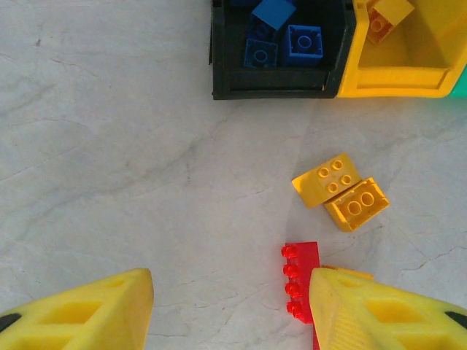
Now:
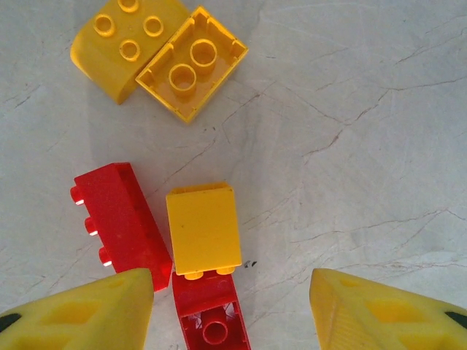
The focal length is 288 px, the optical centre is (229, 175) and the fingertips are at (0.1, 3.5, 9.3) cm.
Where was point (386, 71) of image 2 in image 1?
[456, 234]
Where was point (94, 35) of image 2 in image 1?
[316, 175]
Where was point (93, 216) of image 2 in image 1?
[298, 266]
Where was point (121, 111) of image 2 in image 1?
[307, 212]
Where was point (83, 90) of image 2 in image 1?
[291, 196]
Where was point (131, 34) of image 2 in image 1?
[335, 180]
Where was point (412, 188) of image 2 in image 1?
out of view
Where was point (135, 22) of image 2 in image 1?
[338, 175]
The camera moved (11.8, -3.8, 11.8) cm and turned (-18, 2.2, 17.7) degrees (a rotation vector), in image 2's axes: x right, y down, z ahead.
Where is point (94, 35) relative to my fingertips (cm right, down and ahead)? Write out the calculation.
Match in image 1: (316, 175)
Lens distortion: small
Corrected for the turn = (316, 175) rotated by (18, -2.2, -17.7) degrees = (291, 56)
Shift in x = 291 - 94 = 197 px
Pixels from centre = 291 - 229 = 62 px
Depth = (focal length * move right - pixels from centre * move ahead) / shift = (288 * 11.8 - 62 * 11.8) / 197 = (3398.4 - 731.6) / 197 = 2666.8 / 197 = 13.5 cm
Right of the camera: about -6.5 cm
Down from the camera: about -6.7 cm
From the fingertips = (right, down, depth) - fingertips = (-6.5, -6.7, 13.5) - (0.1, 3.5, 9.3) = (-6.6, -10.2, 4.2) cm
Between the fingers? no
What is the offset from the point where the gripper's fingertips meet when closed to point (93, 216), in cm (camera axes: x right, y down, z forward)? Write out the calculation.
Match in image 1: (298, 266)
Lens distortion: small
Corrected for the turn = (298, 266) rotated by (18, -2.2, -17.7) degrees = (294, 151)
Shift in x = 294 - 93 = 201 px
Pixels from centre = 294 - 229 = 65 px
Depth = (focal length * move right - pixels from centre * move ahead) / shift = (288 * 11.8 - 65 * 11.8) / 201 = (3398.4 - 767) / 201 = 2631.4 / 201 = 13.1 cm
Right of the camera = (x - centre x) * depth / focal length = (93 - 229) * 13.1 / 288 = -6.2 cm
Down from the camera = (y - centre y) * depth / focal length = (216 - 175) * 13.1 / 288 = 1.9 cm
From the fingertips = (right, down, depth) - fingertips = (-6.2, 1.9, 13.1) - (0.1, 3.5, 9.3) = (-6.3, -1.6, 3.8) cm
Between the fingers? no
